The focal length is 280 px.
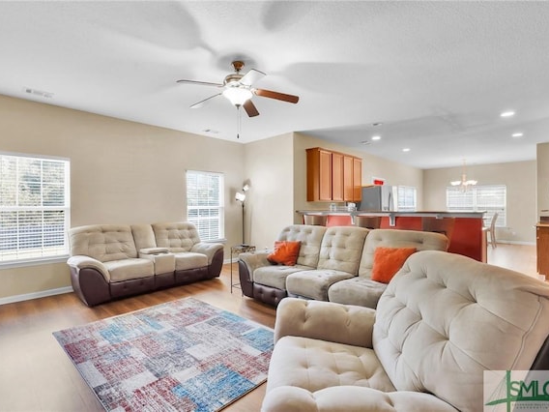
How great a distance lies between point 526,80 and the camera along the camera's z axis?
3.22 metres

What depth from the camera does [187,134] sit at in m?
5.54

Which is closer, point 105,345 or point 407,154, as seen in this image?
point 105,345

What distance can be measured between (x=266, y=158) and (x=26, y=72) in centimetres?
392

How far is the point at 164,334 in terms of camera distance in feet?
9.20

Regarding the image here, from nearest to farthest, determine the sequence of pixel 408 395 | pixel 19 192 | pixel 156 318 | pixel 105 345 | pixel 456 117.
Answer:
pixel 408 395 < pixel 105 345 < pixel 156 318 < pixel 19 192 < pixel 456 117

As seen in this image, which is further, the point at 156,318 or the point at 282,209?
the point at 282,209

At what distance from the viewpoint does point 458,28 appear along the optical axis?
2.29 m

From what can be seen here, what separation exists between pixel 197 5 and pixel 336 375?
99.1 inches

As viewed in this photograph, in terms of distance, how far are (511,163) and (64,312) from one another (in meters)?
12.2

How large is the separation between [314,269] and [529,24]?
9.92 ft

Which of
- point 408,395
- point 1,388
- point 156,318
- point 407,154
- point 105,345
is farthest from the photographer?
point 407,154

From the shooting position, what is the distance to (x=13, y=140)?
3728 mm

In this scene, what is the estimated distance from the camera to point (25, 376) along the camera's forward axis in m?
2.12

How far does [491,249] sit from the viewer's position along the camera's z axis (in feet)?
26.8

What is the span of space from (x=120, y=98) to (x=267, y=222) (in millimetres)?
3454

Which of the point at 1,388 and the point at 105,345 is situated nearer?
the point at 1,388

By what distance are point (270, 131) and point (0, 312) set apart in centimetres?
470

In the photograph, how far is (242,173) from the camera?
647 centimetres

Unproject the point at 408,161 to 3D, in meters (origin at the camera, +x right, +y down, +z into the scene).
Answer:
(4.39, -1.44, 9.22)

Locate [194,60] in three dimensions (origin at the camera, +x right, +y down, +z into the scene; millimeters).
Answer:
(-789, -1440, 2774)

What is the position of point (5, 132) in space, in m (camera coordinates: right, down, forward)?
(-3.54, -0.96, 3.68)

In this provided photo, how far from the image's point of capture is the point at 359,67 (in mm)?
2948
